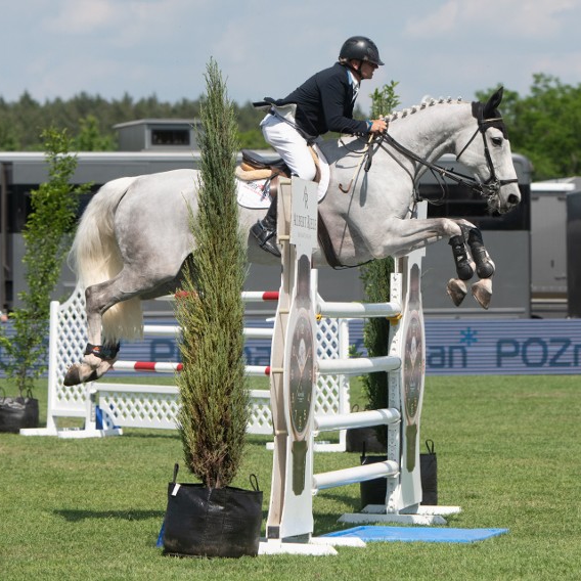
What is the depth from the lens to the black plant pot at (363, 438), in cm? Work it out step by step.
Opposite edges: (345, 440), (387, 440)
Actual span across the view ≈ 37.0 cm
Span in pixels = 387 - 345 = 42 px
Focal length ≈ 2390 px
Distance = focal length * actual span / span in pixels = 2390 * 37.0 / 42 = 2105.5 cm
